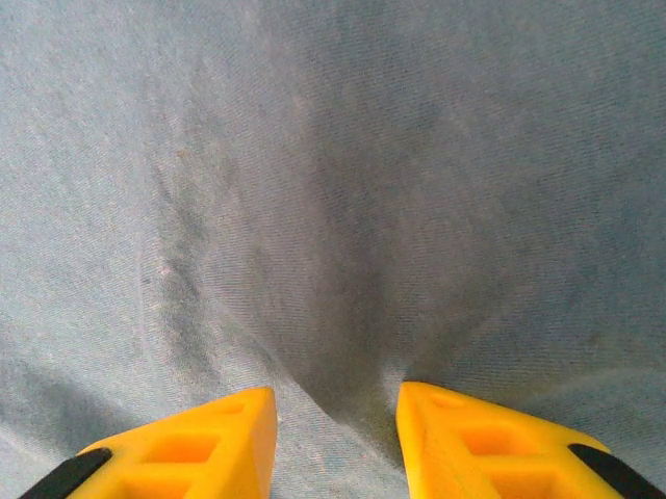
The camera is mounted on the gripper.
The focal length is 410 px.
From the fingertips, the distance to the cloth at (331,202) comes to 4.6 cm.
